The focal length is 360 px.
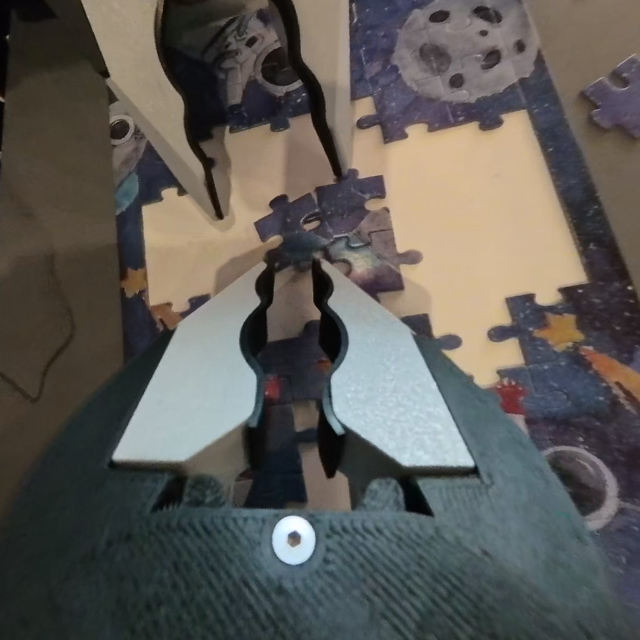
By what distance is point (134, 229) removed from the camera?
0.173 meters

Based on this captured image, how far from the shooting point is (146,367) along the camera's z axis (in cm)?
8.2

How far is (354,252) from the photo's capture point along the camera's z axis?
0.525 ft

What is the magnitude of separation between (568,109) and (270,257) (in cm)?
14.7

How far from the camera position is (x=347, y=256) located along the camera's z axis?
16.0 centimetres

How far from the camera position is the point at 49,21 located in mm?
195

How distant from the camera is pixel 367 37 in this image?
0.171m

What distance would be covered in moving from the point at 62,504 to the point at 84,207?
6.79 inches

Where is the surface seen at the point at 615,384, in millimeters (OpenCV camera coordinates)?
(110, 23, 144)

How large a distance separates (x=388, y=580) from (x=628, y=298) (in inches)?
6.02

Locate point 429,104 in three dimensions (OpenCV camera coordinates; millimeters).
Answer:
(51, -102, 164)

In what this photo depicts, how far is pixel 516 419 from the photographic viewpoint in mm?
146

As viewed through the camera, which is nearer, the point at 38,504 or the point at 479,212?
the point at 38,504

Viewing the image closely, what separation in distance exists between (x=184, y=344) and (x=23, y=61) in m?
0.244

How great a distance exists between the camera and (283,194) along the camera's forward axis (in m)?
0.167

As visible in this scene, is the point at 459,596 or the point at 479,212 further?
the point at 479,212

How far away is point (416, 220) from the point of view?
0.159 metres

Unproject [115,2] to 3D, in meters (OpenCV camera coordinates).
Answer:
(-0.066, -0.102, 0.102)

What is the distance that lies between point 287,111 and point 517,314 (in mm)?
142

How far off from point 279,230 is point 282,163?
0.034 m
